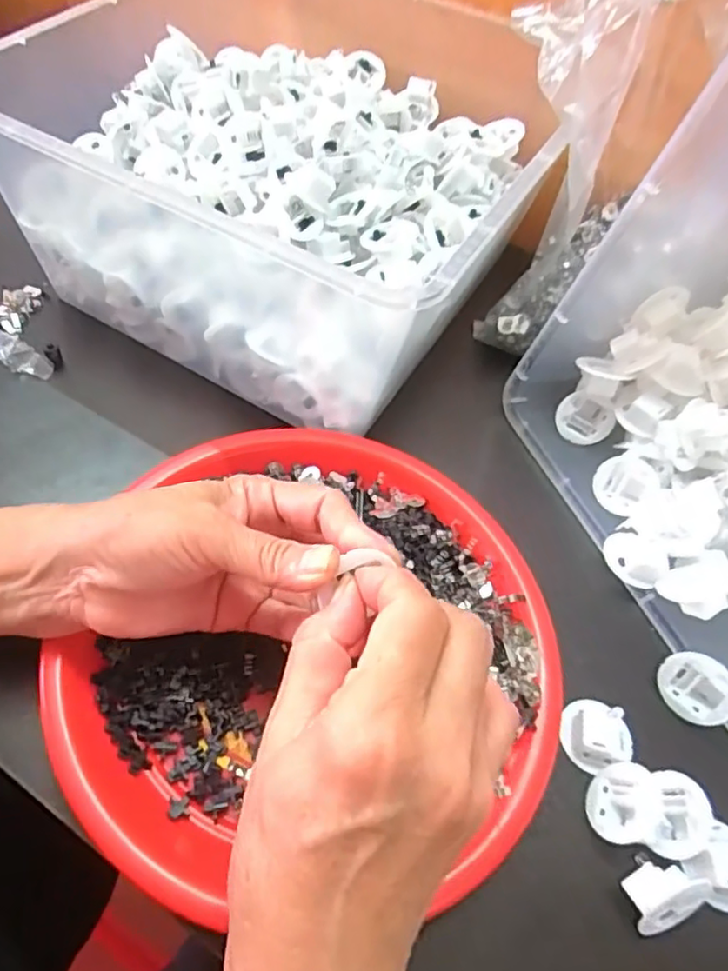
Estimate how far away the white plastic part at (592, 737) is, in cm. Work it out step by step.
Opposite edges: (592, 699), (592, 776)
Actual size ≈ 3.5 cm
Size in pixels = 776 - 699 = 77 px
Focal length ≈ 640 px
Depth = focal length × actual size / size in pixels = 640 × 3.5 / 77 = 29.1 cm
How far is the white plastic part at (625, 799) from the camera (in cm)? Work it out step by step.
Opposite edges: (622, 762), (622, 846)
Actual size ≈ 3.6 cm
Size in pixels = 846 - 762 = 84 px
Depth = focal length × actual size / size in pixels = 640 × 3.6 / 84 = 27.4 cm
